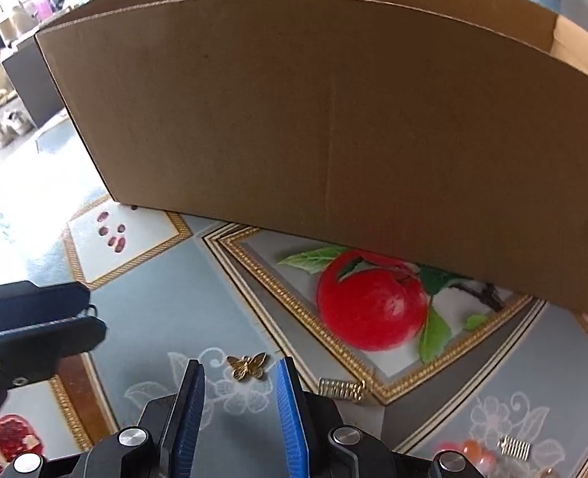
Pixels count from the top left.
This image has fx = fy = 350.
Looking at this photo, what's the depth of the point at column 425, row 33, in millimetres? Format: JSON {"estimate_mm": 78}
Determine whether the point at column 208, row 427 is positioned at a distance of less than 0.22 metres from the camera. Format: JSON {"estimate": true}
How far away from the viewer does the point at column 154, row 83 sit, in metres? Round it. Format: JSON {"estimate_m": 0.11}
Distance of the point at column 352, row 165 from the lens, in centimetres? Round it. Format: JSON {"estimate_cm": 13}
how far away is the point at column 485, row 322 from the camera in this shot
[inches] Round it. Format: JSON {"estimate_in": 6}
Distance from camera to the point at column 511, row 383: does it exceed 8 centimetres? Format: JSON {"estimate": true}
